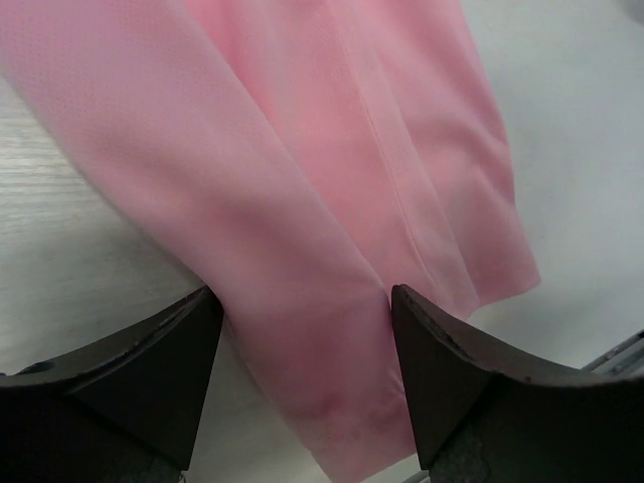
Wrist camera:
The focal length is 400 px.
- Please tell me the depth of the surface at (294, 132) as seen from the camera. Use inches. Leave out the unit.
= 6.5
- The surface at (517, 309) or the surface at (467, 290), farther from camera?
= surface at (517, 309)
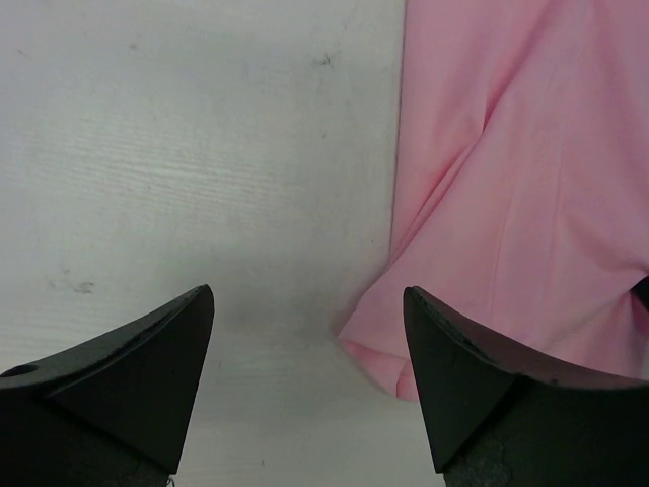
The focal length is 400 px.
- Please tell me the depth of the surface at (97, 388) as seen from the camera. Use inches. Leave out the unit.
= 2.9
